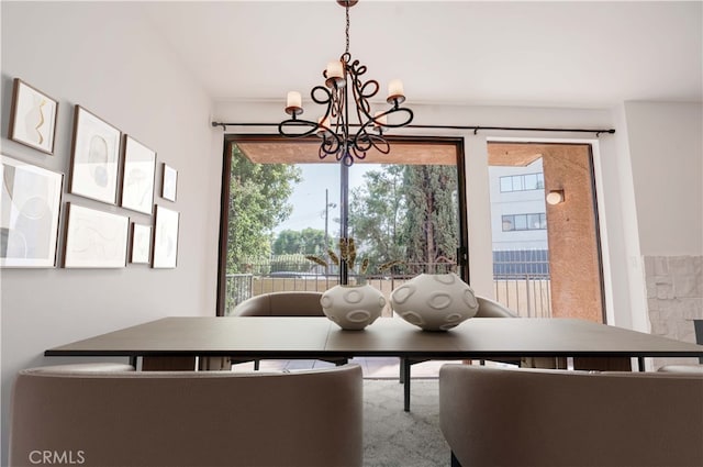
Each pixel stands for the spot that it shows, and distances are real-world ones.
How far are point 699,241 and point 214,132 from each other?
16.1 ft

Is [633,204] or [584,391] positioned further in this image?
[633,204]

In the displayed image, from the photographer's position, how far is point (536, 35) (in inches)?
93.5

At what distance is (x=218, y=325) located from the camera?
1520 mm

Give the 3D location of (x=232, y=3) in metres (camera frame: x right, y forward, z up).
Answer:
(-0.77, 2.08, 1.48)

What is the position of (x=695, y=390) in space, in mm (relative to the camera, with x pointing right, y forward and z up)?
(692, 647, -316)

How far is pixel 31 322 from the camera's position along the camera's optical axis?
128 centimetres

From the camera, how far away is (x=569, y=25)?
7.47 feet

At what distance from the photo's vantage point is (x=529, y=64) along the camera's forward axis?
2.71 metres

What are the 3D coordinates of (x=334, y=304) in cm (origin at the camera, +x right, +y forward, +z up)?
(-7, 134, -30)

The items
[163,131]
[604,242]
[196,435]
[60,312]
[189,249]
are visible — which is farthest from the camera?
[604,242]

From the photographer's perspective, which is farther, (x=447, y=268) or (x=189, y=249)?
(x=447, y=268)

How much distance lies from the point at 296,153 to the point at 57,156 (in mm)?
2301

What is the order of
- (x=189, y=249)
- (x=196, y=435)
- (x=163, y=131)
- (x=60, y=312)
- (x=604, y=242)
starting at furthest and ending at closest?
1. (x=604, y=242)
2. (x=189, y=249)
3. (x=163, y=131)
4. (x=60, y=312)
5. (x=196, y=435)

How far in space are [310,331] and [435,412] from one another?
1.23 metres

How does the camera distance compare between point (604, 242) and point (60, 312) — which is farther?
point (604, 242)

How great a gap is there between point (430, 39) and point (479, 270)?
2.13 m

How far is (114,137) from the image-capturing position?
1.75 metres

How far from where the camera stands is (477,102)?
3.37 m

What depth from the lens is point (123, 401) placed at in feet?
2.02

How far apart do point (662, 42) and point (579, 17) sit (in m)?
0.85

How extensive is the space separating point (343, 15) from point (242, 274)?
8.15 feet

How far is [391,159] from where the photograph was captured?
3.60 m
